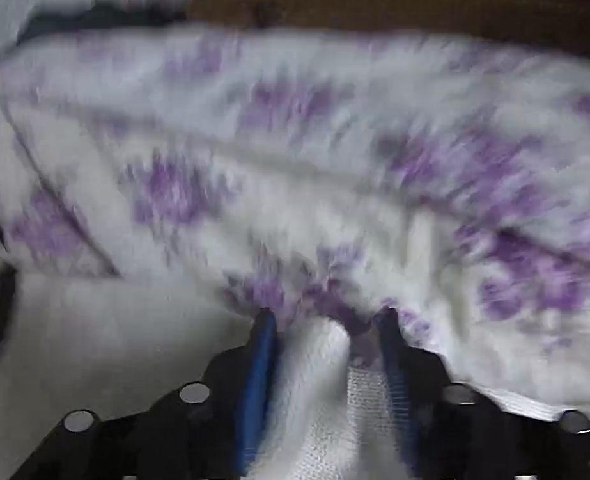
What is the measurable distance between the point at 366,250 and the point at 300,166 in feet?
0.129

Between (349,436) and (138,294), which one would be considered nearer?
(349,436)

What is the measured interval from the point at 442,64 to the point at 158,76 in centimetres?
14.3

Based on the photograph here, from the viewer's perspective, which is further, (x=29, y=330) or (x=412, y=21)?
(x=412, y=21)

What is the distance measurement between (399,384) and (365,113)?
0.333ft

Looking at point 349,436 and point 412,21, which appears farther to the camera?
point 412,21

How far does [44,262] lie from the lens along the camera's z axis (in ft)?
0.517

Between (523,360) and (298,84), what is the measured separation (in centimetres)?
13.8

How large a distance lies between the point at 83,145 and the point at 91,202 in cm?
4.2

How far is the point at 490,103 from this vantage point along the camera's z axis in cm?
13.9

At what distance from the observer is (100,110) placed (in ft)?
0.627

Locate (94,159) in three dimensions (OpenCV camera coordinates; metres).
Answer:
(-0.102, -0.039, 0.178)

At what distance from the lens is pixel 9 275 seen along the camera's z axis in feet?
0.509

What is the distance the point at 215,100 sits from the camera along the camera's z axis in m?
0.165

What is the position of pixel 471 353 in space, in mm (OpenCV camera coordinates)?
(52, 35, 107)

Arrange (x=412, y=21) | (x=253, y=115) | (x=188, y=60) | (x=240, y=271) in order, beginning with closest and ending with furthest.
(x=240, y=271)
(x=253, y=115)
(x=188, y=60)
(x=412, y=21)

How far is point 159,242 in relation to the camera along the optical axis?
5.79 inches

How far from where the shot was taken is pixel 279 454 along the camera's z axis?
3.97 inches

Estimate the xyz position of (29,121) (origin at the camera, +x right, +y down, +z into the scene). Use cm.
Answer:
(-18.1, -7.6, 21.2)

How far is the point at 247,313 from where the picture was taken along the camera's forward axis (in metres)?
0.129

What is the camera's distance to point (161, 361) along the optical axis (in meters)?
0.127

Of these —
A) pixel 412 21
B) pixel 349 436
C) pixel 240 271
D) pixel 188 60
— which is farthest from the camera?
pixel 412 21

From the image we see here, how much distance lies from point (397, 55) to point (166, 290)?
145 millimetres
